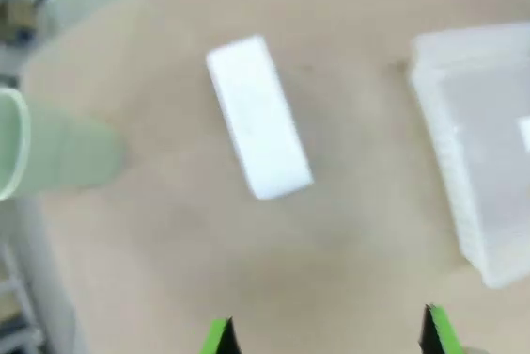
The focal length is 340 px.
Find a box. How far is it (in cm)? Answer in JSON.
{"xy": [258, 117], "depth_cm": 26.2}
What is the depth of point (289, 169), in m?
0.27
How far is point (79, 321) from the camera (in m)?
0.37
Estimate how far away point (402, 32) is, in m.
0.31
